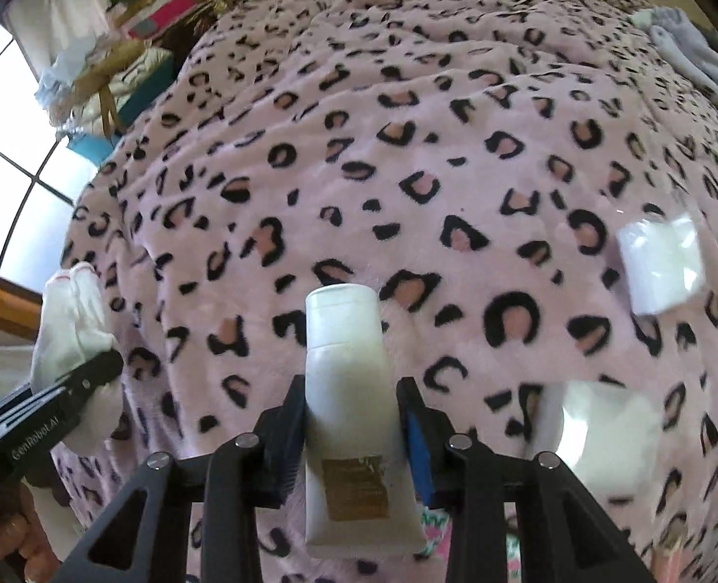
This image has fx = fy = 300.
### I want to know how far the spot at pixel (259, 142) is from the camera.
roughly 27 cm

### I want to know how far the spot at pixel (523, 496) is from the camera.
roughly 6 cm

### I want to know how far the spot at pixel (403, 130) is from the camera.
roughly 24 cm

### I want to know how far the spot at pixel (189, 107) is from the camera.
roughly 33 cm

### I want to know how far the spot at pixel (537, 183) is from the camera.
roughly 20 cm

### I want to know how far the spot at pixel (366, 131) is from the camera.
roughly 25 cm

